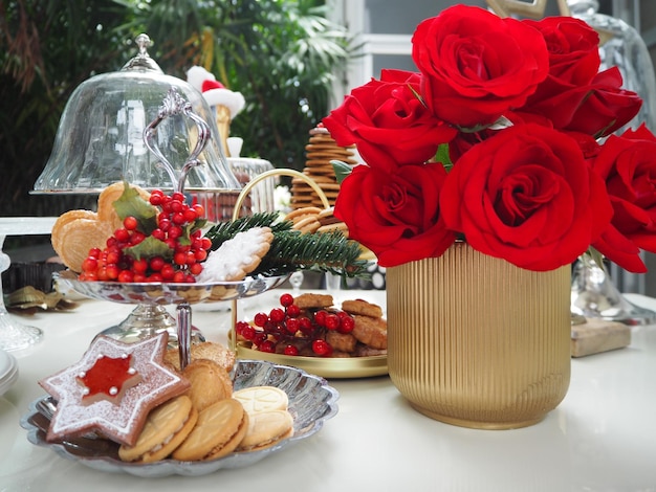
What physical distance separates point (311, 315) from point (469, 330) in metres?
0.27

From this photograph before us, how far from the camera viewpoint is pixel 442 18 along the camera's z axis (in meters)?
0.40

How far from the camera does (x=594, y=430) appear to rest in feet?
1.53

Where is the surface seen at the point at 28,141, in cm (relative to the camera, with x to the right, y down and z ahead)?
(-163, -57, 301)

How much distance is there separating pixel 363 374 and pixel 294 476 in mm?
222

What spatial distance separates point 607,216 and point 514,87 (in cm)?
11

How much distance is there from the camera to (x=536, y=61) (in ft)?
1.23

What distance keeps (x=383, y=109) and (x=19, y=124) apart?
3.13 meters

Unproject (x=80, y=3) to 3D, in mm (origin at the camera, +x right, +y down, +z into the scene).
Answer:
(-1407, -1377, 3133)

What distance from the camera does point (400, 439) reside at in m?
0.45

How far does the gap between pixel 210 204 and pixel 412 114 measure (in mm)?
819

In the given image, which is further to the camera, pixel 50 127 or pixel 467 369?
pixel 50 127

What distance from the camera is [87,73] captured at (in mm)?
3242

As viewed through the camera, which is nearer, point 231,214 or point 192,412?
point 192,412

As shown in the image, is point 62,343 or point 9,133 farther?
point 9,133

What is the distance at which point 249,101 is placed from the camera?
3803 mm

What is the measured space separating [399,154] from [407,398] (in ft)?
0.73

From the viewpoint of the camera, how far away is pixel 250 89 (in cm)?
378

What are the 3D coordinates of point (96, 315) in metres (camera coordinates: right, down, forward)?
(-0.42, 0.13, 1.01)

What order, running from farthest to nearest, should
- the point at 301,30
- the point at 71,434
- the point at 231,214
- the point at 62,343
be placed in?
1. the point at 301,30
2. the point at 231,214
3. the point at 62,343
4. the point at 71,434

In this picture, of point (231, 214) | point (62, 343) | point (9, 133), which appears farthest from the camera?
point (9, 133)

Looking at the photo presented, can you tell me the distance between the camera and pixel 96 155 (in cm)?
81

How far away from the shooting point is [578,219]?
0.36m
